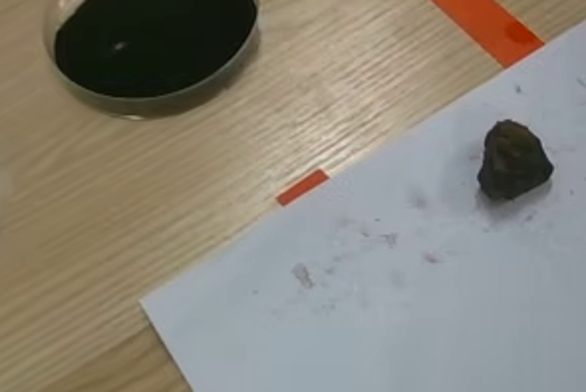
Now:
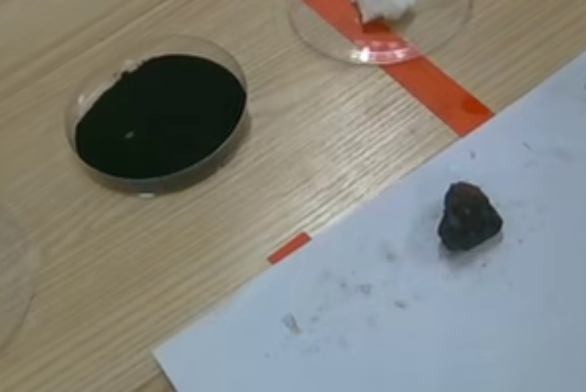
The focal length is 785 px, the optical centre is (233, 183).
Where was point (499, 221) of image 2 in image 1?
[549, 168]
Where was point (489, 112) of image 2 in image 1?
[538, 41]
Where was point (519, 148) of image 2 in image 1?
[572, 84]
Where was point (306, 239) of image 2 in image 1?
[323, 178]
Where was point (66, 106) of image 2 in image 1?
[45, 10]
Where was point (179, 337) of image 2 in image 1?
[172, 285]
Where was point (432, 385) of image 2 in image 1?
[466, 354]
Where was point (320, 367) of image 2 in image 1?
[336, 328]
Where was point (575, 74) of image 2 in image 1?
out of view
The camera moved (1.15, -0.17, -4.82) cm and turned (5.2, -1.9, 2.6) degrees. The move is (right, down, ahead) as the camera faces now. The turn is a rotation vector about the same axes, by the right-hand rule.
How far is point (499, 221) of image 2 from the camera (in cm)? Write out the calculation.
In image 1: (549, 168)
Lens distortion: small
Without the rotation = (549, 168) rotated by (-5.2, 1.9, -2.6) degrees = (581, 224)
Shift in x = 581 - 499 = 82 px
Pixels from centre = 581 - 233 = 348 px
Depth = (focal length · move right - pixels from centre · move ahead) / shift = (785 · 1.15 - 348 · (-4.82)) / 82 = (902.75 - (-1677.36)) / 82 = 2580.11 / 82 = 31.5 cm
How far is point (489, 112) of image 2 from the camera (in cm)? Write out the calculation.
In image 1: (538, 41)
Lens distortion: small
Without the rotation = (538, 41) rotated by (-5.2, 1.9, -2.6) degrees = (559, 98)
Shift in x = 559 - 489 = 70 px
Pixels from centre = 559 - 233 = 326 px
Depth = (focal length · move right - pixels from centre · move ahead) / shift = (785 · 1.15 - 326 · (-4.82)) / 70 = (902.75 - (-1571.32)) / 70 = 2474.07 / 70 = 35.3 cm
